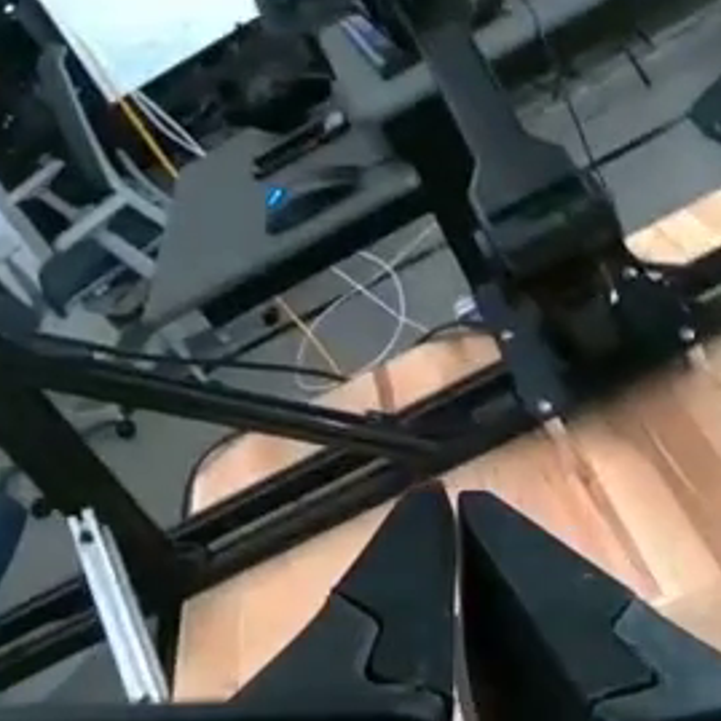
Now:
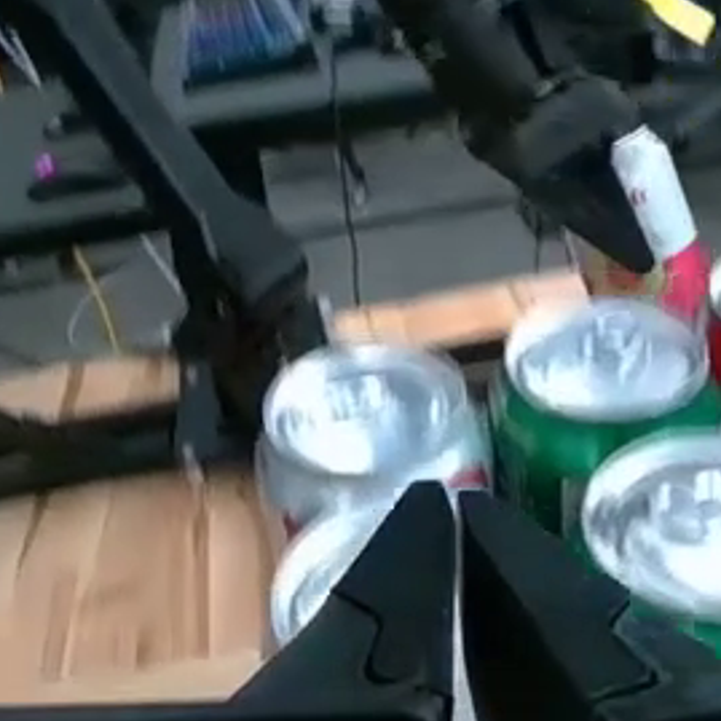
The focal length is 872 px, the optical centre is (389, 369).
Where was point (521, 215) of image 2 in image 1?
[706, 133]
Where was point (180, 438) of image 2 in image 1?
[526, 394]
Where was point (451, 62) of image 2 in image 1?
out of view
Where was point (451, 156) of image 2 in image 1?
[606, 97]
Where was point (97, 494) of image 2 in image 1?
[461, 475]
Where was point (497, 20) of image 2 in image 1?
out of view
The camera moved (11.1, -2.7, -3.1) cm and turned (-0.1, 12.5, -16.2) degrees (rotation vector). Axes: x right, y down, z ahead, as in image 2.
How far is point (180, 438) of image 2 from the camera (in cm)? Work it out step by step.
In image 1: (526, 394)
Lens distortion: small
Corrected for the turn = (526, 394) rotated by (0.1, -12.5, 16.2) degrees = (325, 402)
Parallax in x = 325 − 180 = 145 px
Pixels from centre = 325 − 389 = -64 px
Depth = (focal length × move right − pixels from centre × move ahead) ÷ parallax = (872 × 11.1 − (-64) × (-3.1)) ÷ 145 = (9679.2 − 198.4) ÷ 145 = 9480.8 ÷ 145 = 65.4 cm
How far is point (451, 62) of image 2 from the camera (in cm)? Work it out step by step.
In image 1: out of view, so can't triangulate
Depth by eye ≈ 41.6 cm
